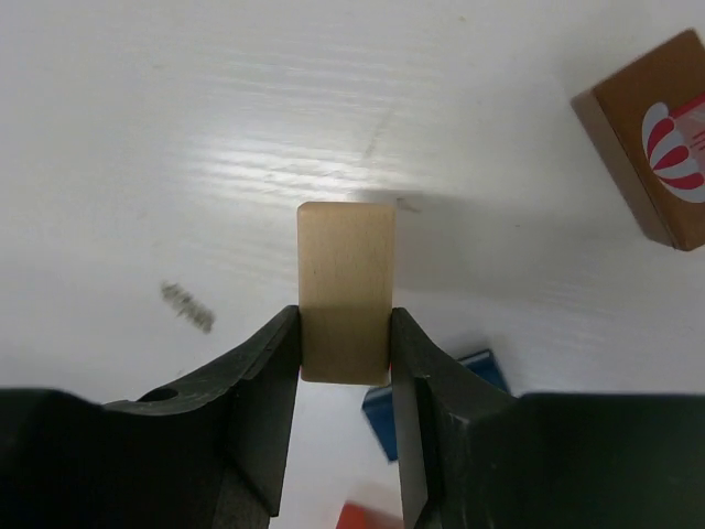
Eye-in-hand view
Guess how far the blue block seen at (381, 420) is from the lens. Tell me briefly.
Roughly 18.3 cm from the viewpoint.

So how far is the pale wood block seen at (345, 289) from the blue block seen at (381, 420)? Tell me briefly.
Just about 7.8 cm.

How far off is the pale wood block seen at (345, 289) from whoever took this picture? Tell me briefly.
Roughly 13.3 cm.

Is the spot at (684, 347) more remote from the camera than the spot at (355, 422)? Reply YES or NO.
NO

What is the depth value of the spot at (371, 168)? Tell me briefly.
17.5 cm, roughly.

